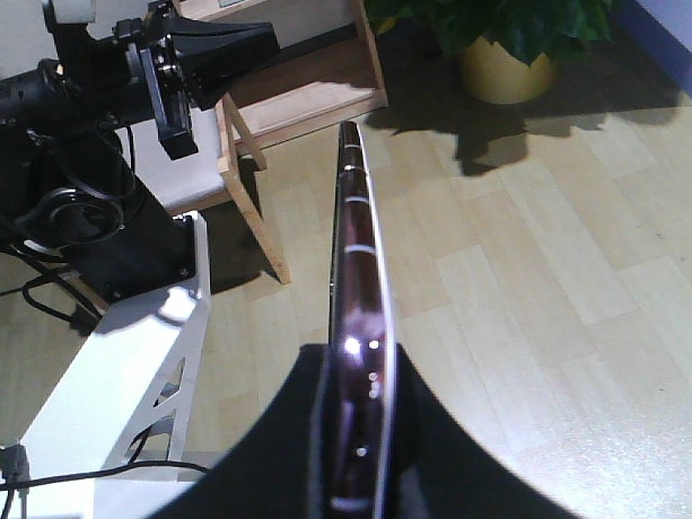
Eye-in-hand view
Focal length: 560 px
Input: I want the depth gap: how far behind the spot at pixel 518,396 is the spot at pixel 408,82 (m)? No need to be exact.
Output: 0.6
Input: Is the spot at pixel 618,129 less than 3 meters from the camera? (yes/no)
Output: Yes
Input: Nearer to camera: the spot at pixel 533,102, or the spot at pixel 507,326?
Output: spot at pixel 507,326
